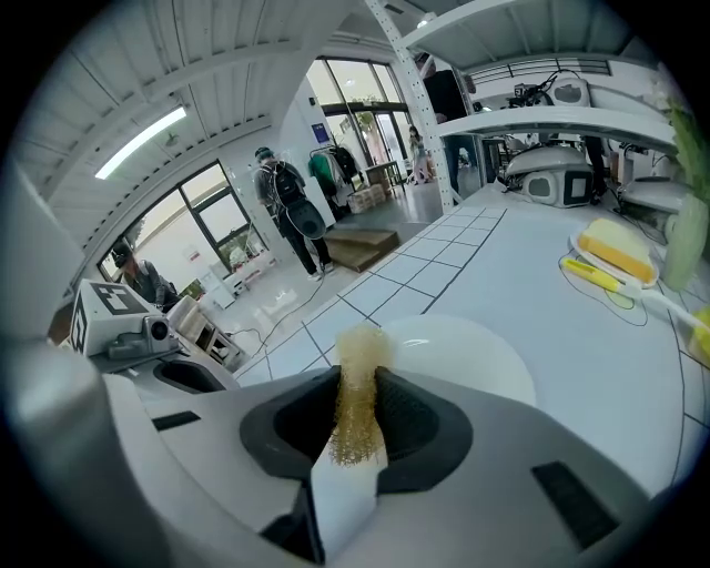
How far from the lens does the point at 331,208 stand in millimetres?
3304

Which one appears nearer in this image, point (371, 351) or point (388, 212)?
point (371, 351)

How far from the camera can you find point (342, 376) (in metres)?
0.097

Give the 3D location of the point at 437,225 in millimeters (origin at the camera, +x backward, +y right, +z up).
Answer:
(-341, 175, 135)

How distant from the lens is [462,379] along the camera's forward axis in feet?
0.341

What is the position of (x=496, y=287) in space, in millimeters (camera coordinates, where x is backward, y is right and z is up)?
(-159, 156, -1)

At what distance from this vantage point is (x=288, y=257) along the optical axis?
10.596ft

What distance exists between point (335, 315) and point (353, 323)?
3.6 cm

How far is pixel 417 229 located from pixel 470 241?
1.671 meters

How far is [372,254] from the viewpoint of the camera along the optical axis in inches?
77.11

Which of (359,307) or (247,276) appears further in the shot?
(247,276)

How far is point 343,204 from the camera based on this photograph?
336.3cm

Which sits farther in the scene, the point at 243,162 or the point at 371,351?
the point at 243,162

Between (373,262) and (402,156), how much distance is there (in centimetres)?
391.1

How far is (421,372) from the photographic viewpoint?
0.123m

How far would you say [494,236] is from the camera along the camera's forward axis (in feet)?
0.767

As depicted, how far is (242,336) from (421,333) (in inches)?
89.14

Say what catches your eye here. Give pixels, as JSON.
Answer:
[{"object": "golden mesh scrubber", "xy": [357, 401]}, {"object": "yellow sponge", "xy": [618, 247]}]
